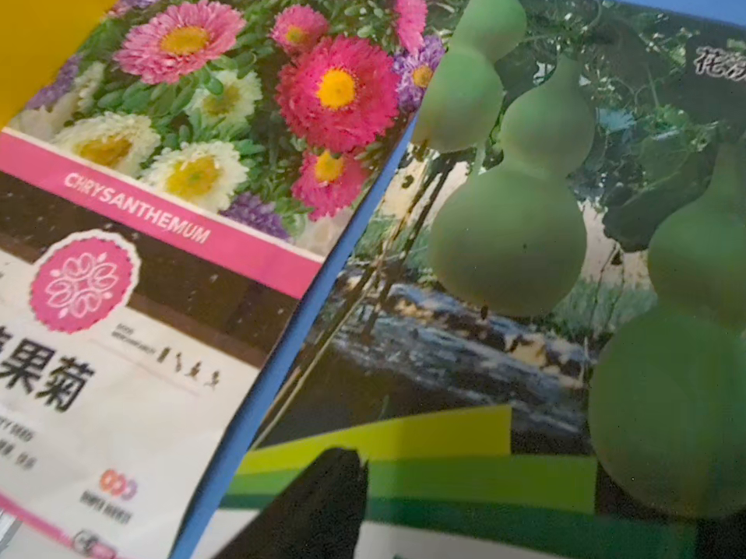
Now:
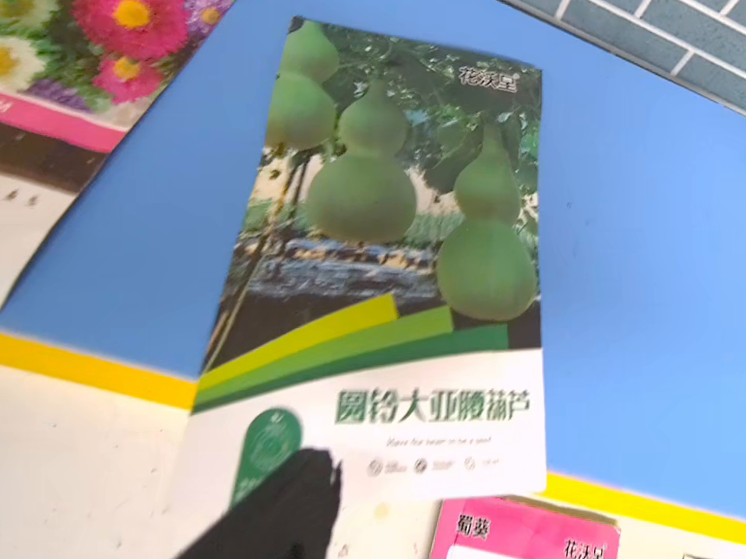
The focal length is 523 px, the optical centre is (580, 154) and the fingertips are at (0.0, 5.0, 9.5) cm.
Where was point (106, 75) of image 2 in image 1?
[306, 179]
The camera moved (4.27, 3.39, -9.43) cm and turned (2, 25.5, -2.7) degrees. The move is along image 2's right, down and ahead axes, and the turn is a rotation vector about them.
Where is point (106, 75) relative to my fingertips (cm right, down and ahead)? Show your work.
Same point in image 1: (306, 179)
Lens distortion: small
With the camera's turn undone = (306, 179) rotated by (-2, -25.5, 2.7) degrees = (-121, 188)
Disparity in x = -121 - 106 = -227 px
Pixels from centre = -121 - 580 = -701 px
Depth = (focal length * move right - pixels from centre * move ahead) / disparity = (523 * 4.27 - (-701) * (-9.43)) / (-227) = (2233.21 - 6610.43) / (-227) = -4377.22 / (-227) = 19.3 cm
Right of the camera = (x - centre x) * depth / focal length = (106 - 580) * 19.3 / 523 = -17.5 cm
Down from the camera = (y - centre y) * depth / focal length = (75 - 154) * 19.3 / 523 = -2.9 cm
From the fingertips = (right, down, depth) - fingertips = (-17.5, -2.9, 19.3) - (0.0, 5.0, 9.5) = (-17.5, -7.9, 9.8) cm
Between the fingers? no
